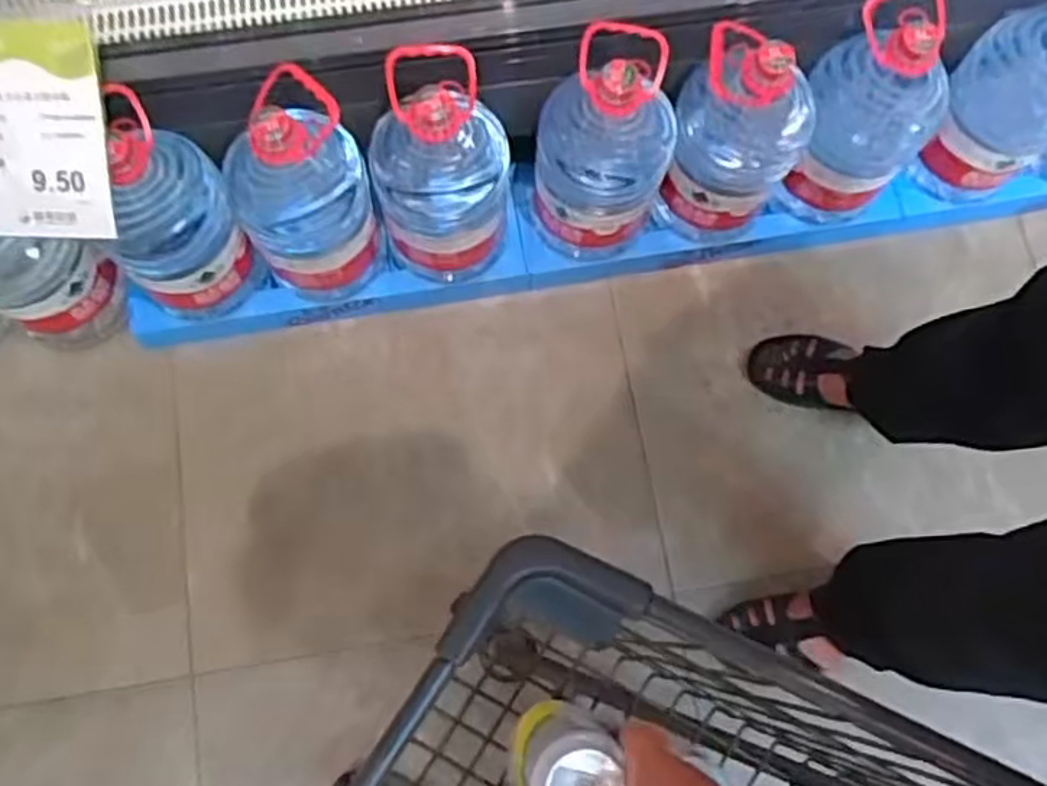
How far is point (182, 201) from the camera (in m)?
0.938
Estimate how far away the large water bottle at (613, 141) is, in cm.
103.1
